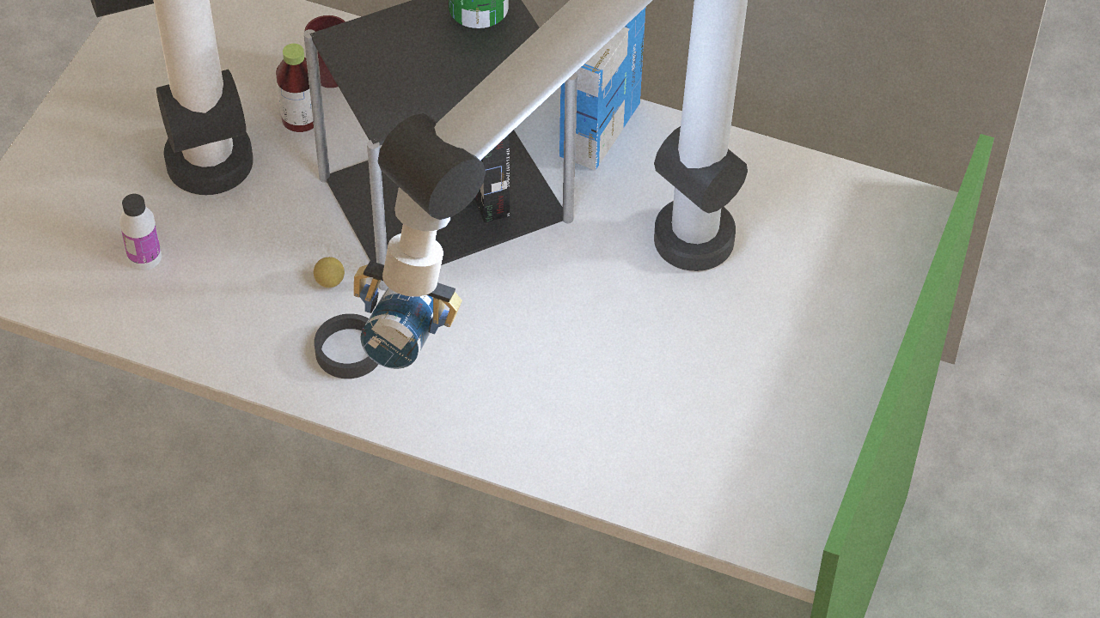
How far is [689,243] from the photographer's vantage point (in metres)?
3.21

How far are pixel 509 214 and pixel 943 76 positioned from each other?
30.76 inches

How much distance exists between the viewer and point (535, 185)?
3.31 m

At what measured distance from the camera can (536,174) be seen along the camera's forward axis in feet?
10.89

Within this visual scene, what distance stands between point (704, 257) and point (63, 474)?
1.35 m

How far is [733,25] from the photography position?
2880 millimetres

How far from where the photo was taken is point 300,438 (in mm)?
4018

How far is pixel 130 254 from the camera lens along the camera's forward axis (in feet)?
10.48

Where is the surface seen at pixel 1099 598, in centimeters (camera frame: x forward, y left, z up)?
(383.7, -91.2, -48.1)

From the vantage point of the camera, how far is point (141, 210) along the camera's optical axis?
3.13 m

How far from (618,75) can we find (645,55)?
569 millimetres

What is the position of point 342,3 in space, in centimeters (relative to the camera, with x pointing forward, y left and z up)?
(400.7, 36.0, 53.1)

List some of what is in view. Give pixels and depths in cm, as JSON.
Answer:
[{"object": "jar", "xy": [397, 329], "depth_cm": 278.2}, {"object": "ball", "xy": [328, 272], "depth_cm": 316.7}]

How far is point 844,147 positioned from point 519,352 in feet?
2.99

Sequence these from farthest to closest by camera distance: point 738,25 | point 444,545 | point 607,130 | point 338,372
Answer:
point 444,545, point 607,130, point 338,372, point 738,25

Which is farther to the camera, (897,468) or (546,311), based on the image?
(897,468)

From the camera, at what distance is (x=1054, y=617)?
381.4 cm

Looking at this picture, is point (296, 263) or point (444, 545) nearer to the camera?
point (296, 263)
